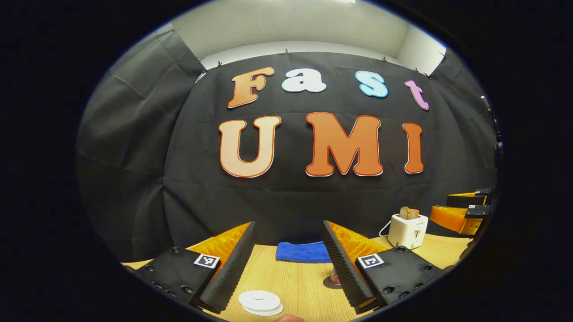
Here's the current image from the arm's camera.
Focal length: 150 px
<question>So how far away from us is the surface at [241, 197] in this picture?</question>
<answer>approx. 611 millimetres</answer>
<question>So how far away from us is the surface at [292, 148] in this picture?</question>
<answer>approx. 610 millimetres</answer>
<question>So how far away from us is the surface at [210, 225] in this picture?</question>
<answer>approx. 598 millimetres</answer>
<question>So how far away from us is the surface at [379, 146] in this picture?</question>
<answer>approx. 547 millimetres</answer>
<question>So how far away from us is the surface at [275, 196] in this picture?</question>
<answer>approx. 603 millimetres</answer>
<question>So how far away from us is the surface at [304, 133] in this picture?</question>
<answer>approx. 605 millimetres</answer>
